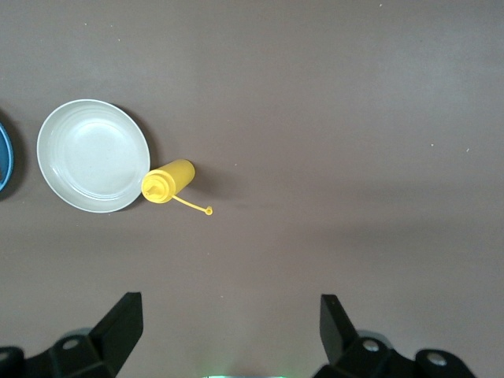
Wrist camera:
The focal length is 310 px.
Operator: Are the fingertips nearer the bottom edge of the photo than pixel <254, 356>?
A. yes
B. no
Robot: B
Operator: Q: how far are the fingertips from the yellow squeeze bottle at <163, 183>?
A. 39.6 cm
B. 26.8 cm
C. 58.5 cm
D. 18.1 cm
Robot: B
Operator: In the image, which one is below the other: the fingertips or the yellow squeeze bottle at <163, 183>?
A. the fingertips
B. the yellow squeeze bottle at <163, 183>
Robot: A
